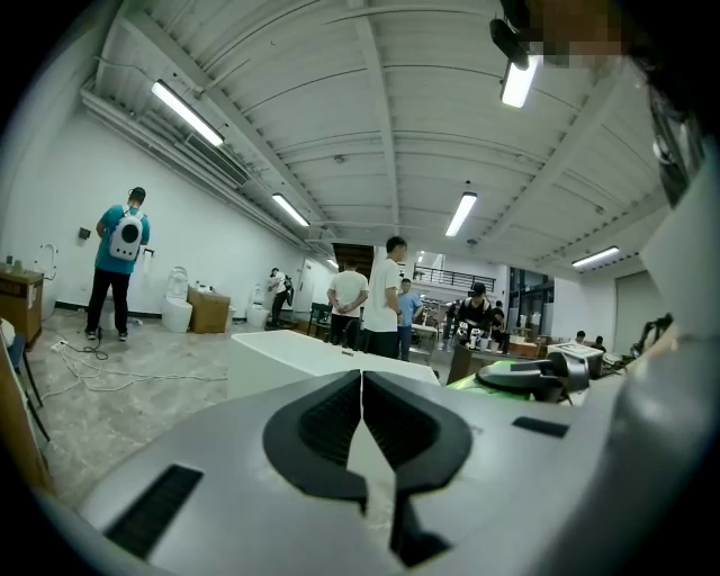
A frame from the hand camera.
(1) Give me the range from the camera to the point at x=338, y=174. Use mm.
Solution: 2366 mm.
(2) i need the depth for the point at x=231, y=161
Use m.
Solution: 1.947 m.
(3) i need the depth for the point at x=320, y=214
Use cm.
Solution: 352.8 cm.
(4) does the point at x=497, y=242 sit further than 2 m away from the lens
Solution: Yes.
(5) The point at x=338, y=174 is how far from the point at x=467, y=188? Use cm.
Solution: 195.4 cm.
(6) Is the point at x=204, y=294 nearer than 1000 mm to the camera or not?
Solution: No.
